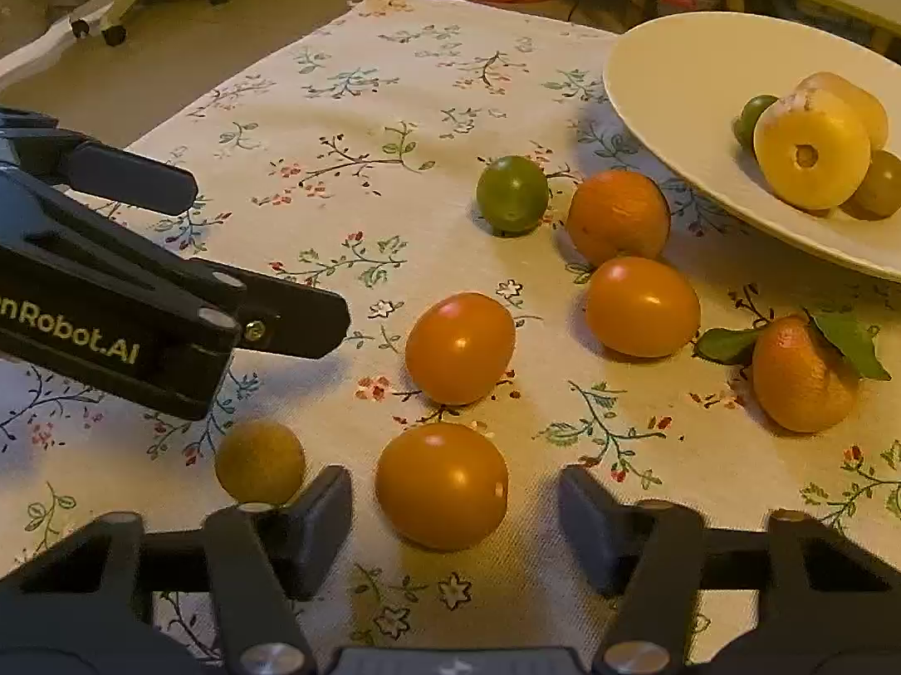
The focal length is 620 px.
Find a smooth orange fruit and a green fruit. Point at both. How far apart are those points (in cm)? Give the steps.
Smooth orange fruit: pixel (443, 484), depth: about 15.1 cm
Green fruit: pixel (513, 193), depth: about 22.9 cm
Offset in the image plane: about 9.4 cm
Depth offset = 22.9 - 15.1 = 7.8 cm
Total distance = sqrt(offset in the image plane^2 + depth offset^2) = sqrt(9.4^2 + 7.8^2) = 12.2 cm
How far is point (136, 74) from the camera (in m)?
1.23
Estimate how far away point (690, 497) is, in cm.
16.6
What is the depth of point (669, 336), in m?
0.19
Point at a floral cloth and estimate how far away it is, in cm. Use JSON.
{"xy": [376, 105], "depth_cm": 30.1}
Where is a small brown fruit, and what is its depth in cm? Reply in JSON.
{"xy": [260, 463], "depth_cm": 16.3}
